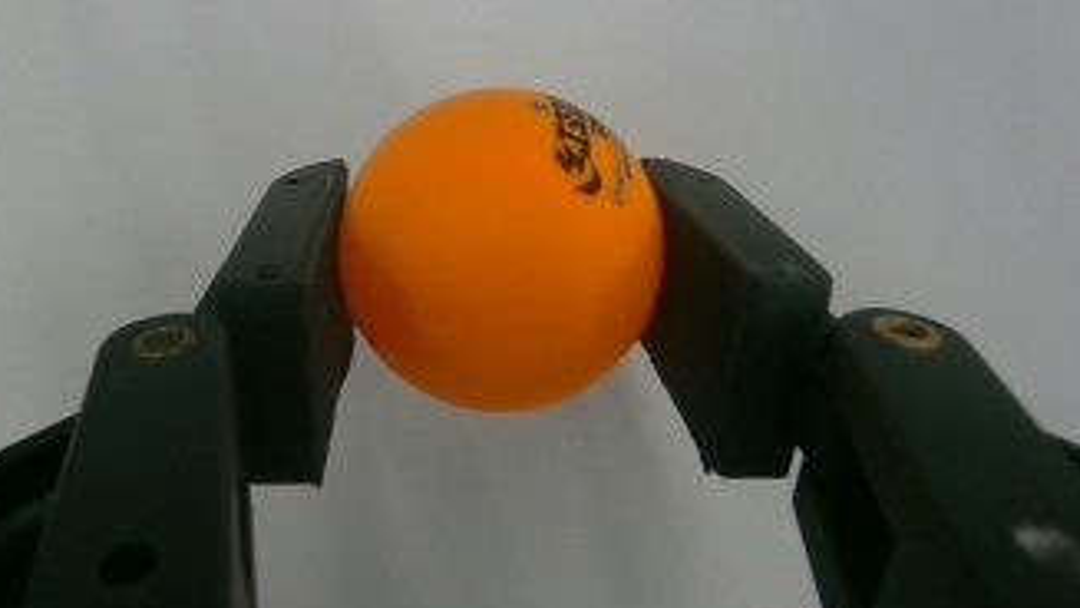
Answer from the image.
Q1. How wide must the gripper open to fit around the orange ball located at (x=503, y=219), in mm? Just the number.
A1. 41

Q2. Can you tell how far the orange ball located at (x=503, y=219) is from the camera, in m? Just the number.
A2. 0.08

